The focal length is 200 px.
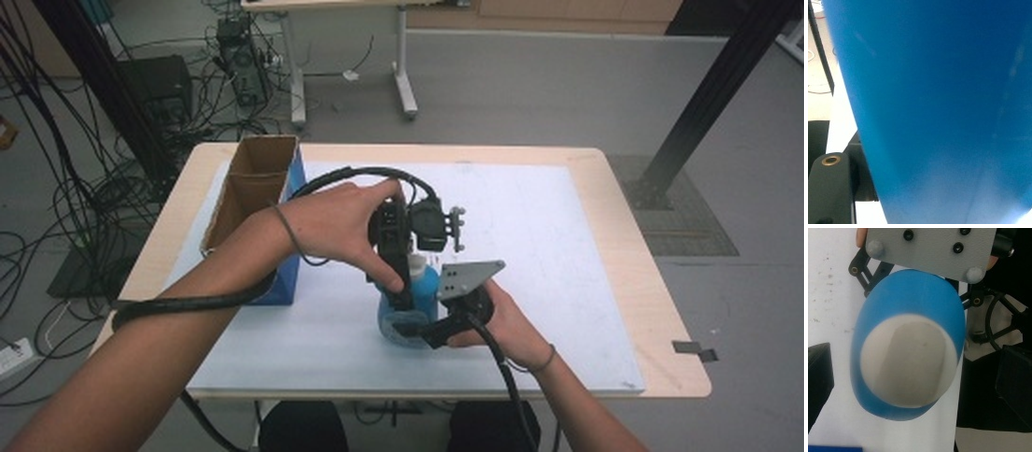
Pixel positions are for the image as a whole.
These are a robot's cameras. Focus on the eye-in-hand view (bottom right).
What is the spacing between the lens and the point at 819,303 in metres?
0.248

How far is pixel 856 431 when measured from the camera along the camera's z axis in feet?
0.919

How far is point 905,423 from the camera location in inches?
11.24

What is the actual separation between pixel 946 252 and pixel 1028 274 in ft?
1.145

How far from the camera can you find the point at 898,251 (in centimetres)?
11.2

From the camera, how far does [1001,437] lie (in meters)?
1.099

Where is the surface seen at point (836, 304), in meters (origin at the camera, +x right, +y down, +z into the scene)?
(-0.108, -0.047, 0.251)

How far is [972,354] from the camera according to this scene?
106.9 cm

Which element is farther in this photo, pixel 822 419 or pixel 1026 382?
pixel 822 419

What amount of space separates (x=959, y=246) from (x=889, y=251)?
0.038 m

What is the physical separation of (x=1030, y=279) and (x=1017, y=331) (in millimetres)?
728

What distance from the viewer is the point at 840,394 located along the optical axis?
27.0cm

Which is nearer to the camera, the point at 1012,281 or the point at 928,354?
the point at 928,354

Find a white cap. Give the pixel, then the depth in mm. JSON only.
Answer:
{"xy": [909, 363], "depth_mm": 94}

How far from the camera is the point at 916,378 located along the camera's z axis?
3.75 inches

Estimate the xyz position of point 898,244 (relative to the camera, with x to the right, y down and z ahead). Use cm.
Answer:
(-1.2, -5.3, 11.1)

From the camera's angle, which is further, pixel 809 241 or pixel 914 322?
pixel 809 241

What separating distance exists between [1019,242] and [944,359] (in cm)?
37.3
